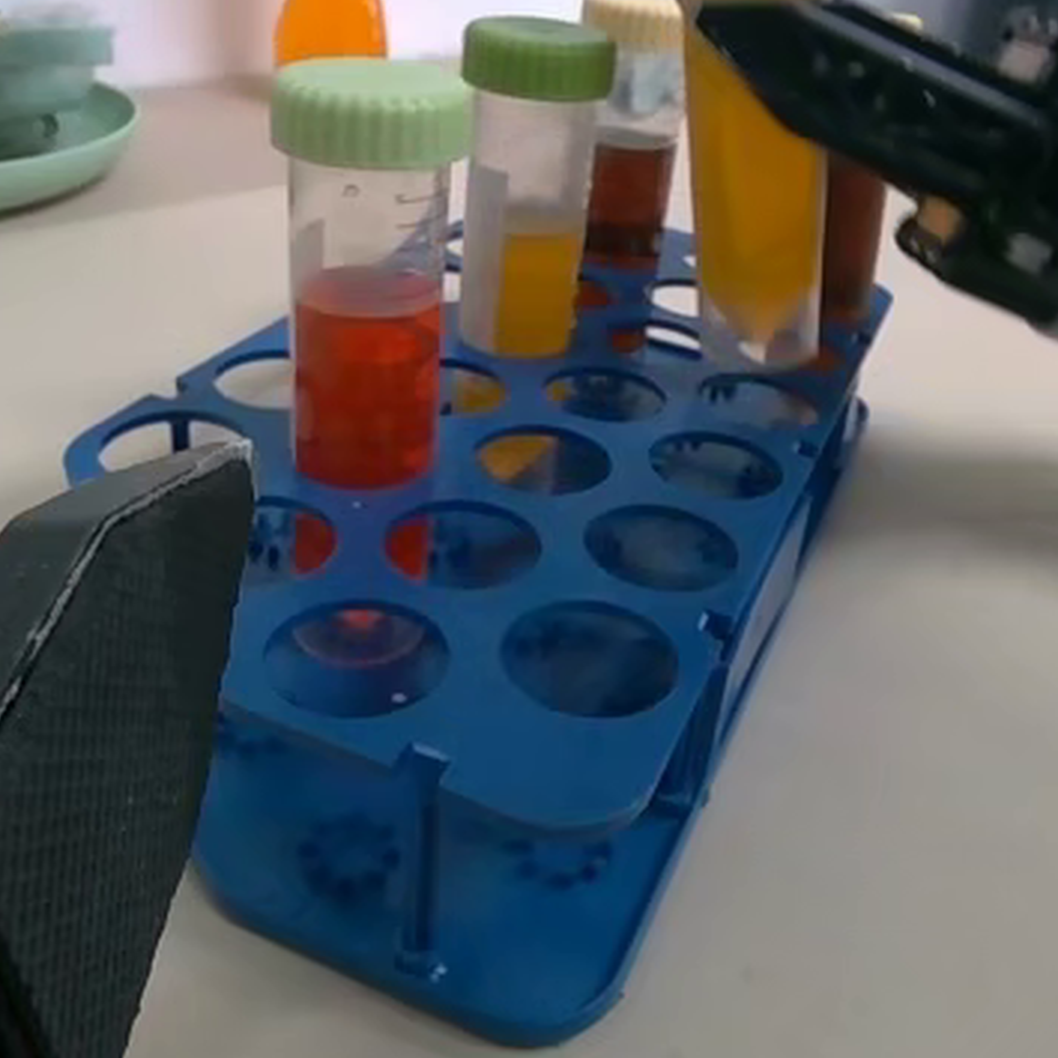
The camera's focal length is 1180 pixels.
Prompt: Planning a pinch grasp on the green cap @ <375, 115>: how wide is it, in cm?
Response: Probably around 3.2cm.

